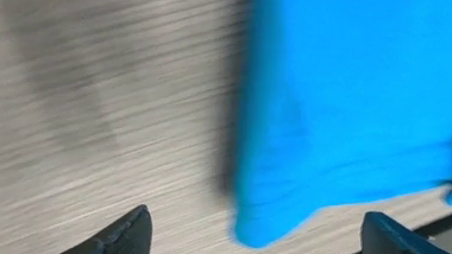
L/R offset from the jaws to the blue cloth at column 447, row 18 - right 75 mm
the blue cloth at column 447, row 18 ahead of fingertips along the gripper's pointing direction - 81 mm
